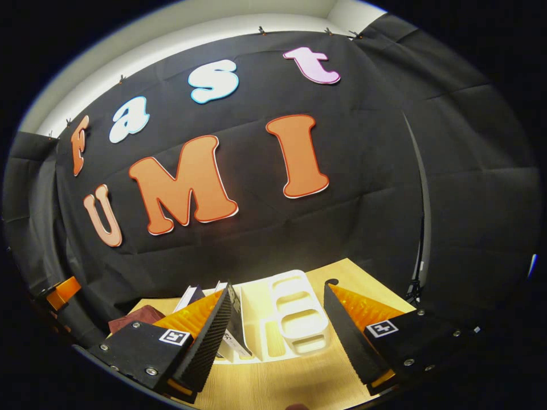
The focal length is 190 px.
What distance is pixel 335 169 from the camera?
597 millimetres

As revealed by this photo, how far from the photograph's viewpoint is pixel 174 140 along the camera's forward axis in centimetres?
50.7

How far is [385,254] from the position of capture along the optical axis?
0.70m

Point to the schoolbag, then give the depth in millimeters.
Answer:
(136,315), 405 millimeters

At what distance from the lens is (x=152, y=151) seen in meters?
0.50

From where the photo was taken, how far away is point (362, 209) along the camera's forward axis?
0.67m

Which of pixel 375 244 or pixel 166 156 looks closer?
pixel 166 156

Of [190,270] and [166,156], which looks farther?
[190,270]

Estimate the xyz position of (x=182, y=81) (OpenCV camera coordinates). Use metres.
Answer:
(-0.328, -0.522, 0.459)

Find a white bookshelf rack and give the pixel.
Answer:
(296, 315)

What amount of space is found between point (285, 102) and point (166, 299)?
1083 mm

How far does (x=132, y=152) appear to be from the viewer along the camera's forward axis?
486mm

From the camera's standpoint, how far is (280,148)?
55.4cm

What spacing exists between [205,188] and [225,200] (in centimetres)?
8.0

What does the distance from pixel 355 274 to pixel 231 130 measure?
2.403ft

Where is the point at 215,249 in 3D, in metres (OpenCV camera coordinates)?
(-0.209, 0.181, 0.622)

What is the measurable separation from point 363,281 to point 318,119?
66.3 centimetres

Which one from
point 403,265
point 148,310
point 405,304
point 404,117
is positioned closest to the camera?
point 405,304

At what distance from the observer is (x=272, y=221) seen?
621 mm
